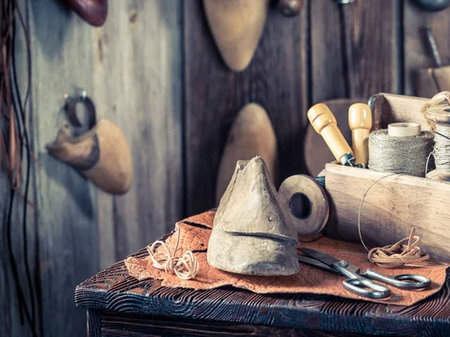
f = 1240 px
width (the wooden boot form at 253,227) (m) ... 0.10
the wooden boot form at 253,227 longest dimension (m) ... 0.14
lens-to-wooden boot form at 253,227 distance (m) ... 1.50
